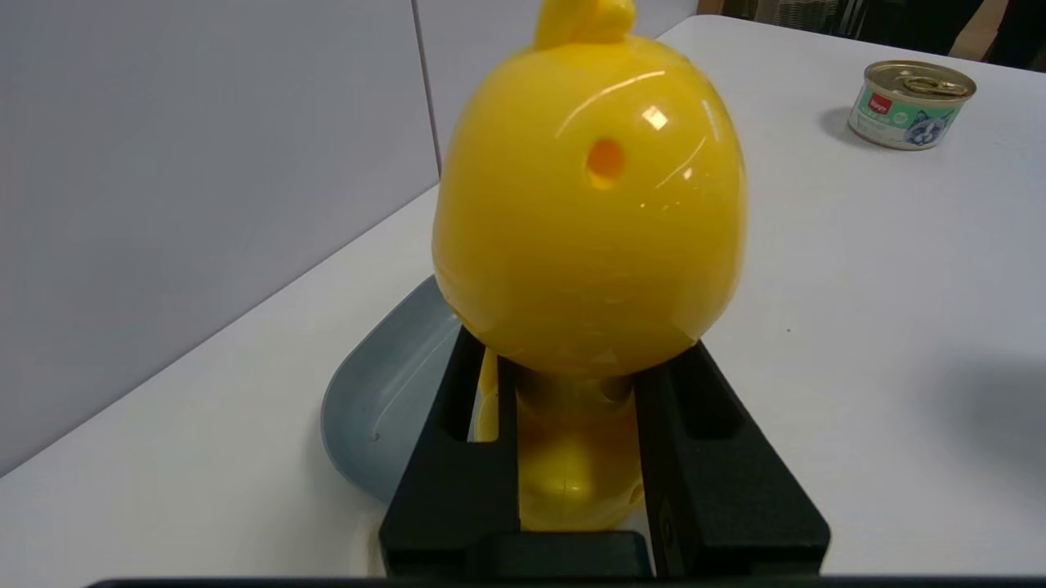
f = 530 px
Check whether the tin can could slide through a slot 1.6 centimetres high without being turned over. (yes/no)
No.
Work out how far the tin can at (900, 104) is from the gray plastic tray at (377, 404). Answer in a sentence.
The straight-line distance between the tin can at (900, 104) and the gray plastic tray at (377, 404) is 37.3 centimetres.
